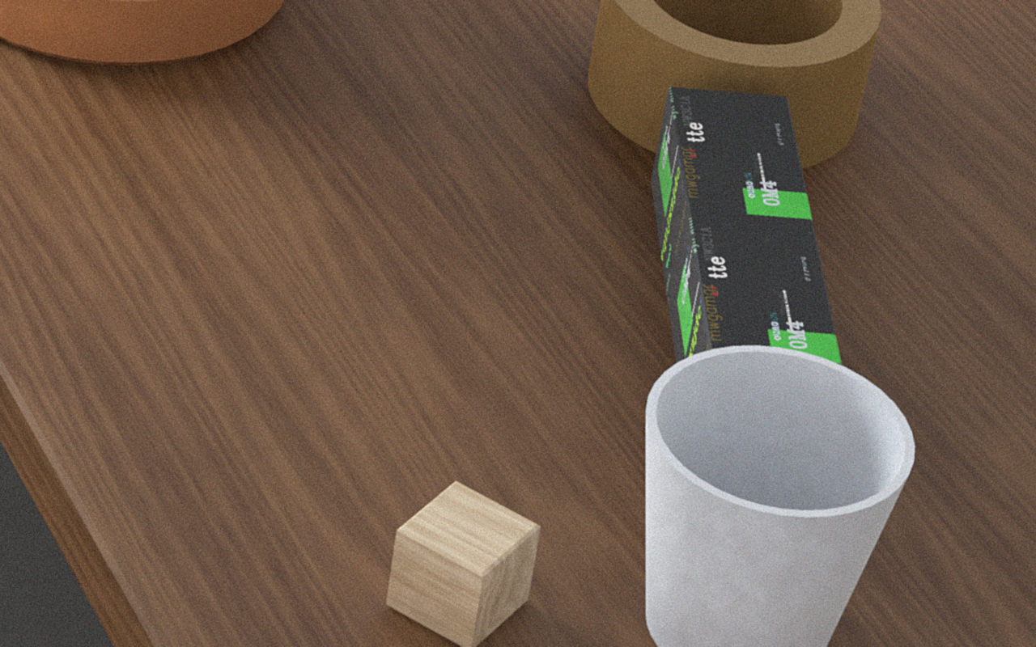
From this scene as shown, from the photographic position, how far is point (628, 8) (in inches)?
50.46

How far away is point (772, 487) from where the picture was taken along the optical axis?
1088 millimetres

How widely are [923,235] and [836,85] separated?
0.065m

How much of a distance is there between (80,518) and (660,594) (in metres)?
0.186

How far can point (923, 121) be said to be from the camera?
4.384 ft

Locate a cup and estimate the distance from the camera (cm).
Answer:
(772,458), 108.4 cm

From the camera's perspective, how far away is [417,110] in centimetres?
129.6

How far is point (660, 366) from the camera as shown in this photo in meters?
1.187

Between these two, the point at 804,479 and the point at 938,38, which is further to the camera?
the point at 938,38

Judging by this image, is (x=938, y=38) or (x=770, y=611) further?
(x=938, y=38)

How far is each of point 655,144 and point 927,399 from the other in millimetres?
164

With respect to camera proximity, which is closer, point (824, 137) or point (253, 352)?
point (253, 352)

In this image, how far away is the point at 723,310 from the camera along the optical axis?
1.143 meters

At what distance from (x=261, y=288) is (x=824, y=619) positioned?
254 millimetres

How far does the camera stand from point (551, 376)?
3.853ft

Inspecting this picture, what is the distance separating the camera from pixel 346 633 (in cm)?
105.6

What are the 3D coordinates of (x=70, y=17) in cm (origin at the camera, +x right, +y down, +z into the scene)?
(-16.6, -11.4, 127.6)

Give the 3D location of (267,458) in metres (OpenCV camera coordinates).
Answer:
(-0.081, 0.044, 1.119)
